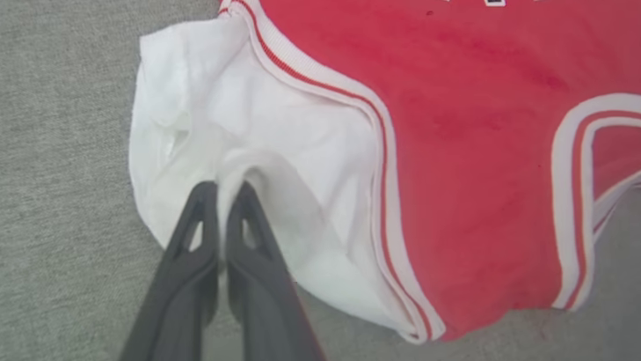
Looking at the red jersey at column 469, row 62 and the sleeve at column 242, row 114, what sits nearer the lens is the sleeve.
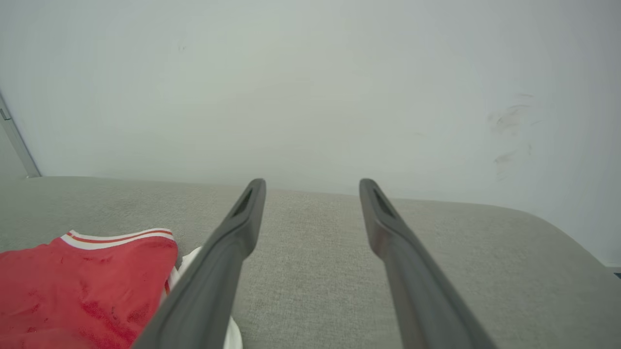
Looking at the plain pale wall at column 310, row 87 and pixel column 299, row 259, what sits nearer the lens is pixel column 299, row 259.
